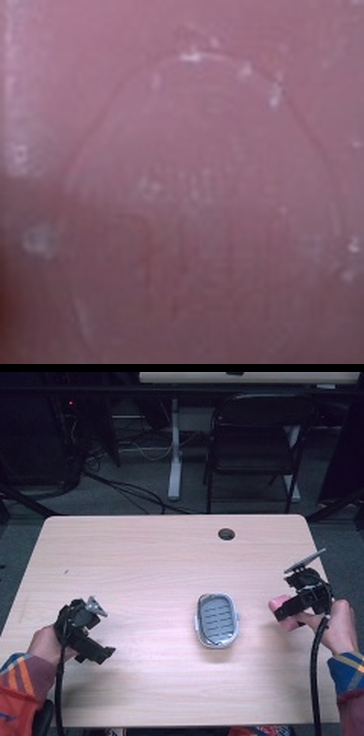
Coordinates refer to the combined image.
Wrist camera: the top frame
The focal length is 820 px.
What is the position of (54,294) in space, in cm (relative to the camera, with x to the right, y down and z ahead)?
(-1.4, 1.2, 8.6)

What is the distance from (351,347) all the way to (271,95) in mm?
28

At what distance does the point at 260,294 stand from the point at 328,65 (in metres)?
0.025

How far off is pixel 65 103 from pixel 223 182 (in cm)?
1.8

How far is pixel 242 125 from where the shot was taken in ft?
0.278

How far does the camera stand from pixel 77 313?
86 millimetres

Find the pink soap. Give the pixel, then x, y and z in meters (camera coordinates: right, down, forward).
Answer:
(197, 216), at (0.001, 0.003, 0.085)

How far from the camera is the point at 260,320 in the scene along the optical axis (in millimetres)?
87

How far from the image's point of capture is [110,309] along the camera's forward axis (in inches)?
3.39

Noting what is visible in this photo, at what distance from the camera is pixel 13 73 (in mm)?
84

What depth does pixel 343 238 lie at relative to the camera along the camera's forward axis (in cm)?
8.7

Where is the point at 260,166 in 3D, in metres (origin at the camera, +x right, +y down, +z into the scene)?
(0.008, -0.002, 0.085)

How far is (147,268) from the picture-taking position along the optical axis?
3.38 inches

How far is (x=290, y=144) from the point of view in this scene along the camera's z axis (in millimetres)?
85

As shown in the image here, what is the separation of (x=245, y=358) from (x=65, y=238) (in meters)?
0.023
